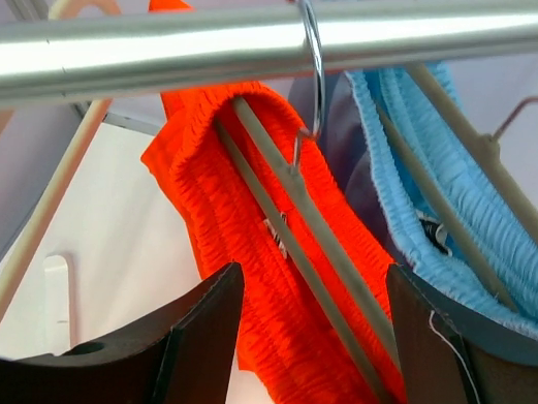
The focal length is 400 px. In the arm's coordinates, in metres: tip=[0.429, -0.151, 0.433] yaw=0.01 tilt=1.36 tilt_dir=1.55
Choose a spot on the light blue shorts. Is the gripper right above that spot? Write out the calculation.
Light blue shorts: at (466, 200)
Spot straight below the gripper: (296, 336)
Error right in the image ≈ 0.104 m
Error up in the image ≈ 0.083 m
Image right, in the arm's axes = (cos(yaw), sin(yaw)) = (cos(0.01), sin(0.01)) = (1.000, 0.010)
Image up, in the arm's axes = (-sin(yaw), cos(yaw)) = (-0.010, 1.000)
Move = error right × image right + error up × image up = 0.104 × (1.000, 0.010) + 0.083 × (-0.010, 1.000) = (0.103, 0.084) m
New position = tip + move = (0.429, -0.151) + (0.103, 0.084) = (0.532, -0.067) m
Length of the move = √(0.103² + 0.084²) = 0.133 m
Lined up (within 0.02 m)? 0.133 ≥ 0.02, so no
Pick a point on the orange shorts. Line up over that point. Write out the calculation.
Orange shorts: at (267, 324)
Spot straight below the gripper: (296, 336)
Error right in the image ≈ -0.017 m
Error up in the image ≈ 0.006 m
Image right, in the arm's axes = (cos(yaw), sin(yaw)) = (cos(0.01), sin(0.01)) = (1.000, 0.010)
Image up, in the arm's axes = (-sin(yaw), cos(yaw)) = (-0.010, 1.000)
Move = error right × image right + error up × image up = -0.017 × (1.000, 0.010) + 0.006 × (-0.010, 1.000) = (-0.017, 0.006) m
New position = tip + move = (0.429, -0.151) + (-0.017, 0.006) = (0.412, -0.145) m
Length of the move = √((-0.017)² + 0.006²) = 0.018 m
Lined up before the move (within 0.02 m)? 0.018 < 0.02, so yes
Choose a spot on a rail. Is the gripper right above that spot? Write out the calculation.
Rail: at (135, 51)
Spot straight below the gripper: (296, 336)
Error right in the image ≈ -0.055 m
Error up in the image ≈ 0.031 m
Image right, in the arm's axes = (cos(yaw), sin(yaw)) = (cos(0.01), sin(0.01)) = (1.000, 0.010)
Image up, in the arm's axes = (-sin(yaw), cos(yaw)) = (-0.010, 1.000)
Move = error right × image right + error up × image up = -0.055 × (1.000, 0.010) + 0.031 × (-0.010, 1.000) = (-0.055, 0.030) m
New position = tip + move = (0.429, -0.151) + (-0.055, 0.030) = (0.374, -0.121) m
Length of the move = √((-0.055)² + 0.030²) = 0.063 m
Lined up (within 0.02 m)? 0.063 ≥ 0.02, so no
